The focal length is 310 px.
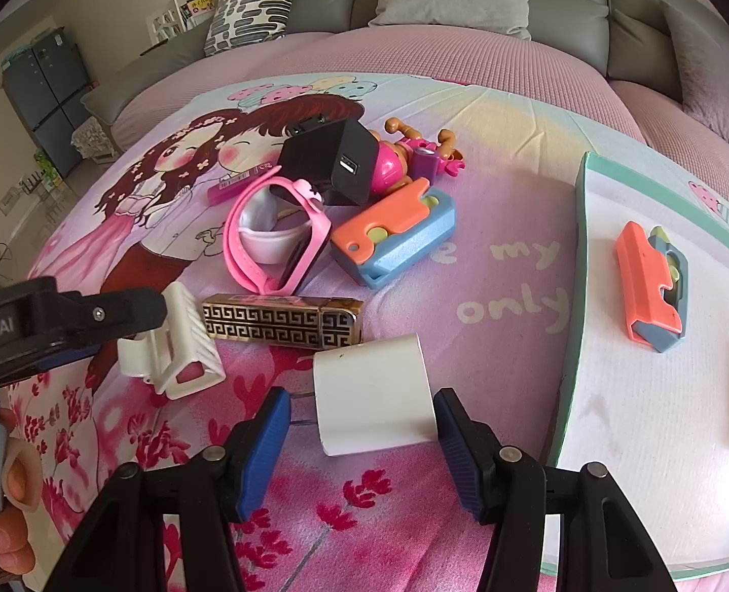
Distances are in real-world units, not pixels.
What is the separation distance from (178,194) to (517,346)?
0.954 feet

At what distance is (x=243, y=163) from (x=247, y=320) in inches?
6.81

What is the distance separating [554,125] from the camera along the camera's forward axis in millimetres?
225

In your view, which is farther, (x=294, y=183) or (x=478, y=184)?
(x=478, y=184)

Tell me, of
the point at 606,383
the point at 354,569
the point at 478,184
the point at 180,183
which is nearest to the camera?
the point at 354,569

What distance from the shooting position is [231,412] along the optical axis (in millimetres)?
131

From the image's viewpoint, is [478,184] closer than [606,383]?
No

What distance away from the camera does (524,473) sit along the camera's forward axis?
6.4 centimetres

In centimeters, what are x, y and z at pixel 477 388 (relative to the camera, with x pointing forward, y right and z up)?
(12.4, 4.9, -3.9)

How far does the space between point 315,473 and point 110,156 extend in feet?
7.77

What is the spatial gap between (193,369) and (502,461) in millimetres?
136

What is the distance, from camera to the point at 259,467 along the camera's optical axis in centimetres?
7.4

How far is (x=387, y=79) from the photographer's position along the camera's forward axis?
31.3cm

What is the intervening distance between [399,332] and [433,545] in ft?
0.32

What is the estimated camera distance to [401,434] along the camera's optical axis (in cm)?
10.0

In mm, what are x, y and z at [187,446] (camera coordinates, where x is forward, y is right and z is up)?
(122, -87, -72)

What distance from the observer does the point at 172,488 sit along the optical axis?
0.06 meters

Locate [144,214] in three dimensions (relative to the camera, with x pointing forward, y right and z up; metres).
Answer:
(0.234, -0.206, 0.080)

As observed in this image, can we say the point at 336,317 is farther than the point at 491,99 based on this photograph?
No

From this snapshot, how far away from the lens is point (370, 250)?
0.487 feet

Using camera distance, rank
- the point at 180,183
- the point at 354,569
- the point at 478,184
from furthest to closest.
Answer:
the point at 180,183 > the point at 478,184 > the point at 354,569

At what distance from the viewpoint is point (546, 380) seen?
4.72 inches

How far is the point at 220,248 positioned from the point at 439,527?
7.89 inches
